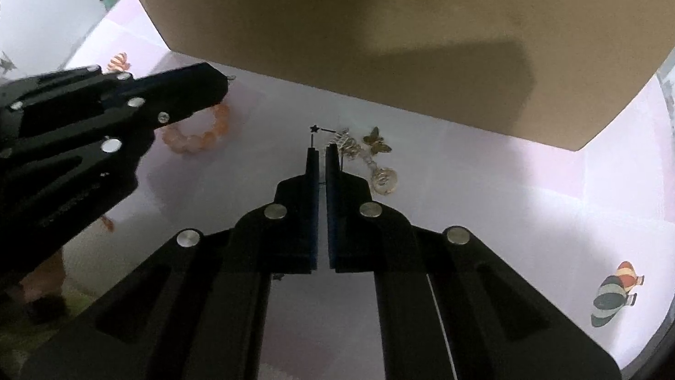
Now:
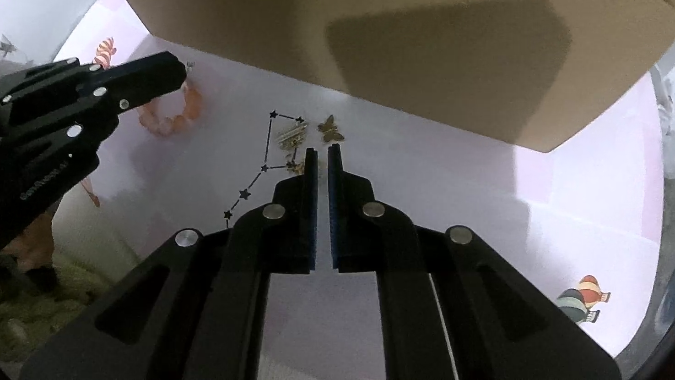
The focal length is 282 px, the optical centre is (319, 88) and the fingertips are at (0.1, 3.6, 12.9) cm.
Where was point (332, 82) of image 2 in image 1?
[373, 94]
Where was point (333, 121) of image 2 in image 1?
[378, 133]
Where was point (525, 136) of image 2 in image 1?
[556, 136]
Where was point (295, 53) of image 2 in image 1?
[328, 65]
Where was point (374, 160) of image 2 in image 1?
[422, 170]
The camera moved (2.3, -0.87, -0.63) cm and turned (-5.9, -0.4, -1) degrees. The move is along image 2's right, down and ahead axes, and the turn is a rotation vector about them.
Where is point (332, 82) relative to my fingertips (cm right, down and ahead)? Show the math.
Same point in image 1: (373, 94)
Lens distortion: small
Corrected for the turn = (373, 94) rotated by (5.9, 0.4, 1) degrees = (375, 66)
Disparity in x = 375 − 332 = 43 px
Pixels from centre = 375 − 319 = 56 px
Depth = (focal length × move right − pixels from centre × move ahead) ÷ disparity = (282 × 2.3 − 56 × (-0.63)) ÷ 43 = (648.6 − (-35.28)) ÷ 43 = 683.88 ÷ 43 = 15.9 cm
Right of the camera = (x − centre x) × depth ÷ focal length = (332 − 319) × 15.9 ÷ 282 = 0.7 cm
Down from the camera = (y − centre y) × depth ÷ focal length = (82 − 88) × 15.9 ÷ 282 = -0.3 cm
From the fingertips = (right, down, depth) − fingertips = (0.7, -0.3, 15.9) − (0.1, 3.6, 12.9) = (0.6, -3.9, 3.0) cm
Is that point where the fingertips would close? no
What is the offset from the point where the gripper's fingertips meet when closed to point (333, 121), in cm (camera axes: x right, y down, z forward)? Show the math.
Same point in image 1: (378, 133)
Lens distortion: small
Corrected for the turn = (378, 133) rotated by (5.9, 0.4, 1) degrees = (379, 105)
Disparity in x = 379 − 333 = 46 px
Pixels from centre = 379 − 319 = 60 px
Depth = (focal length × move right − pixels from centre × move ahead) ÷ disparity = (282 × 2.3 − 60 × (-0.63)) ÷ 46 = (648.6 − (-37.8)) ÷ 46 = 686.4 ÷ 46 = 14.9 cm
Right of the camera = (x − centre x) × depth ÷ focal length = (333 − 319) × 14.9 ÷ 282 = 0.7 cm
Down from the camera = (y − centre y) × depth ÷ focal length = (121 − 88) × 14.9 ÷ 282 = 1.7 cm
From the fingertips = (right, down, depth) − fingertips = (0.7, 1.7, 14.9) − (0.1, 3.6, 12.9) = (0.6, -1.9, 2.0) cm
Is that point where the fingertips would close? no
